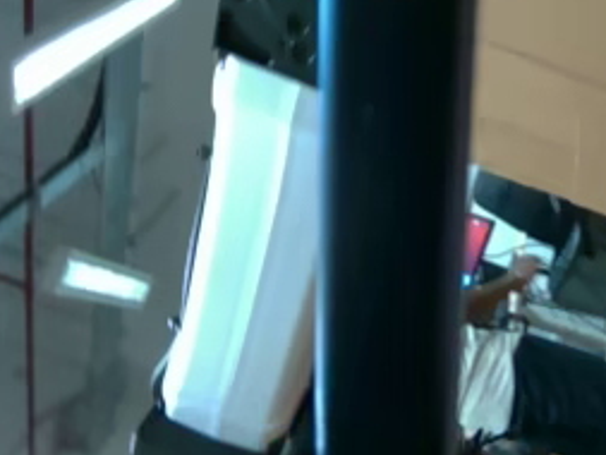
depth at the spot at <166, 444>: 1.2 ft.
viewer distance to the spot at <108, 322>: 18.1 ft.
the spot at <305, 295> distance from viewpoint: 1.0 ft.
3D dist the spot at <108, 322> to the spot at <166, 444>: 17.4 ft.
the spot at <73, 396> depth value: 18.3 ft.
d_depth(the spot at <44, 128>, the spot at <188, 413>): 13.3 ft.
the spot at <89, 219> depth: 16.4 ft.
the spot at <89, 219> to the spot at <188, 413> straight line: 15.7 ft.
